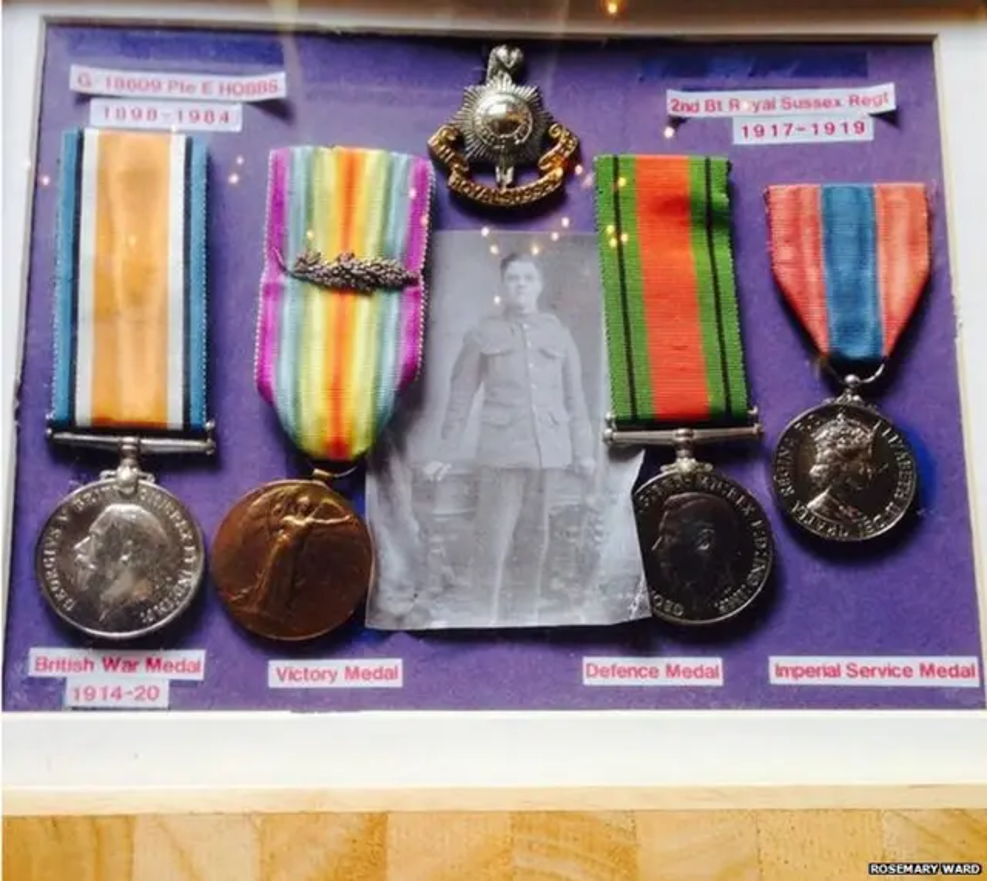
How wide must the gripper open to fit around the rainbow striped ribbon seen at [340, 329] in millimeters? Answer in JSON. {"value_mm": 36}
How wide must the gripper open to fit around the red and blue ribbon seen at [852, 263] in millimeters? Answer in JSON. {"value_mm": 36}
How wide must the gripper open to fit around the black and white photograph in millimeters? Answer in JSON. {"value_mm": 59}
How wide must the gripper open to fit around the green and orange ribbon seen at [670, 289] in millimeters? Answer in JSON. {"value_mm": 30}
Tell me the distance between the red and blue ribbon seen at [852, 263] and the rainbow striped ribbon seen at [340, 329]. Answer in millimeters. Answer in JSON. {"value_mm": 119}
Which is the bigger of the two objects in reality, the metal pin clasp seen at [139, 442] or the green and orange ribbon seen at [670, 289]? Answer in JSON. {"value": "green and orange ribbon"}
